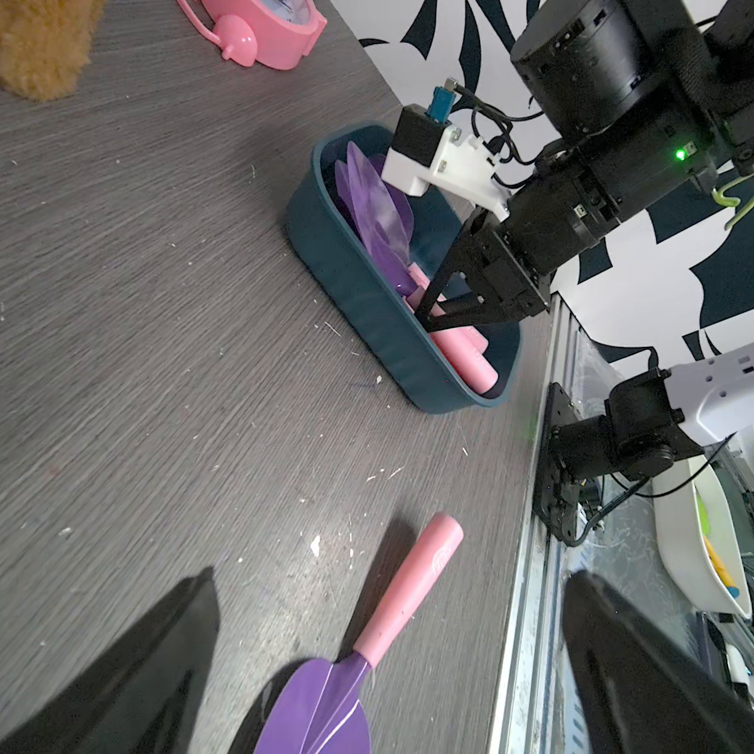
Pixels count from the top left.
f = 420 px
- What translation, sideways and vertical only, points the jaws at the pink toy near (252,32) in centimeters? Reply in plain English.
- 11 cm to the left and 16 cm up in the tool frame.
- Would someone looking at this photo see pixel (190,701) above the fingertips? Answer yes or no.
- No.
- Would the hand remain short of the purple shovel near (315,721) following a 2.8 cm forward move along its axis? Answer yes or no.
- yes
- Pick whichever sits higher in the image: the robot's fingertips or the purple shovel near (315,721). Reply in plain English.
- In the image, the robot's fingertips appear higher than the purple shovel near (315,721).
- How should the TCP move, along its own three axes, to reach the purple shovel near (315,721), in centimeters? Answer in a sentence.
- In the end effector's own frame, reaching the purple shovel near (315,721) takes a move of 4 cm to the left, 17 cm down and 6 cm forward.
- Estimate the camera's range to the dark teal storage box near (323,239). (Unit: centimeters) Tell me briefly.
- About 31 cm from the camera.
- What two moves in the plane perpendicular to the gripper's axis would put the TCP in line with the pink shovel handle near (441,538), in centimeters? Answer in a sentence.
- Aligning the claw with the pink shovel handle near (441,538) in the gripper's own frame takes 4 cm to the right and 14 cm down.
